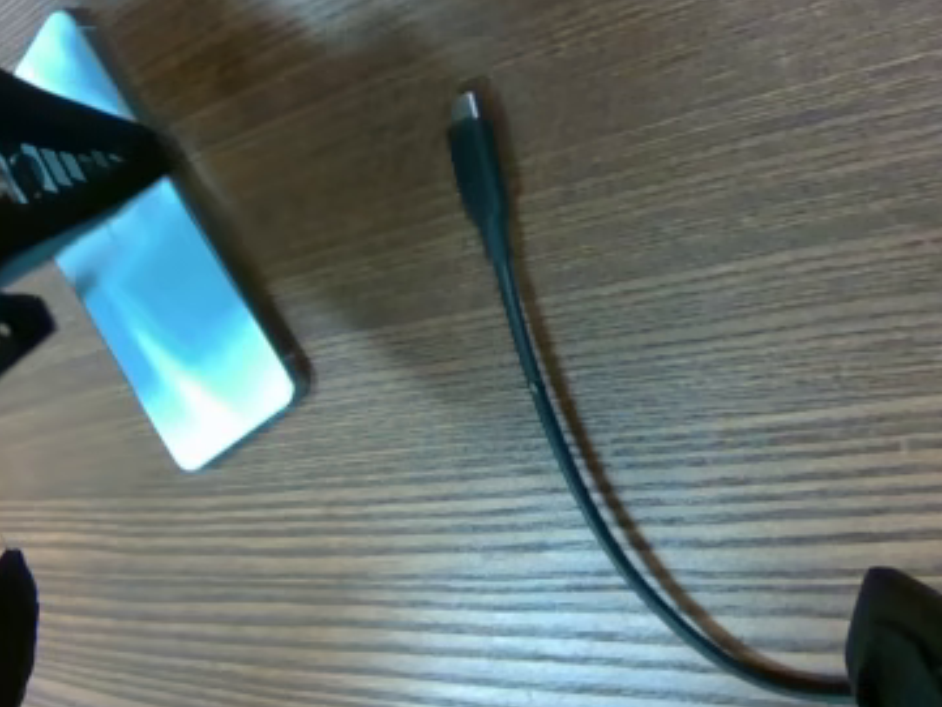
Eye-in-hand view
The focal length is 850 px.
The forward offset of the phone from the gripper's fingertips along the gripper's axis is 0.17 meters.
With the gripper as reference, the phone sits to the left.
